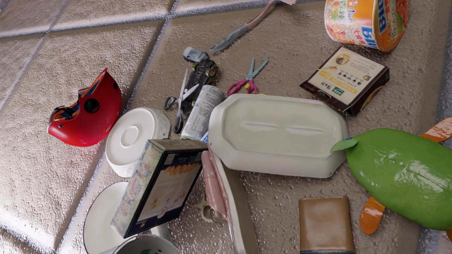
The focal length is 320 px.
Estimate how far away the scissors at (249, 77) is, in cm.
79.4
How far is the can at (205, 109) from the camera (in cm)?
78.0
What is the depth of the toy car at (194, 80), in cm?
84.3
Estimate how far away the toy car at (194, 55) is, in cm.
91.6
